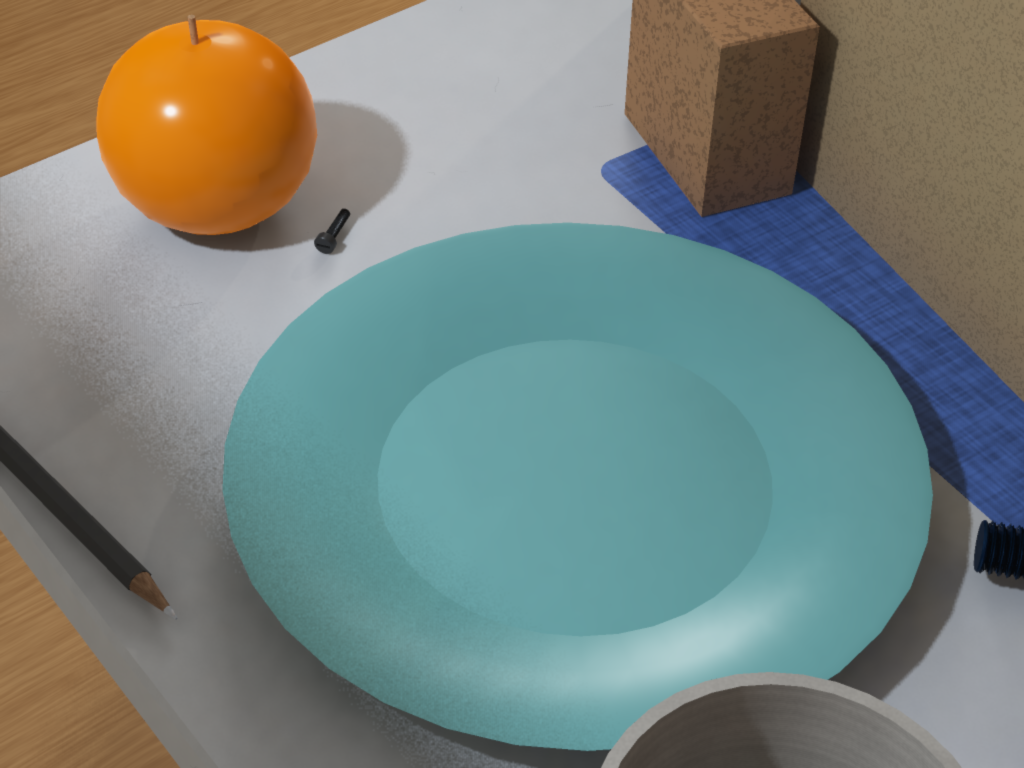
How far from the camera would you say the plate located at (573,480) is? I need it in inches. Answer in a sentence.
From the lens, the plate located at (573,480) is about 19.8 inches away.
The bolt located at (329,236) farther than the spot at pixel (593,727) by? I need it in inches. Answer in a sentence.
Behind the spot at pixel (593,727), at a greater camera distance, sits the bolt located at (329,236), by 6.0 inches.
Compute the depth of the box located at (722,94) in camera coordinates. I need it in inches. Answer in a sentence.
Judging by eye, the box located at (722,94) is 22.1 inches from the camera.
